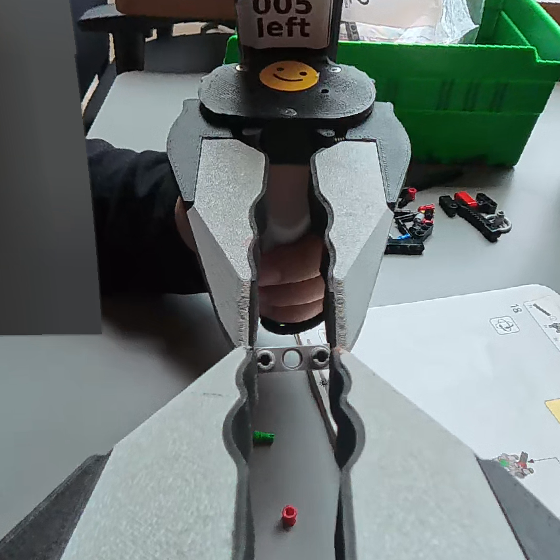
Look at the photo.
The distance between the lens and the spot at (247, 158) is 0.217 m.
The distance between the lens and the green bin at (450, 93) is 0.500 m.
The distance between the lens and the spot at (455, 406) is 0.301 m.
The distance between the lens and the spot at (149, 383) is 0.319 m.
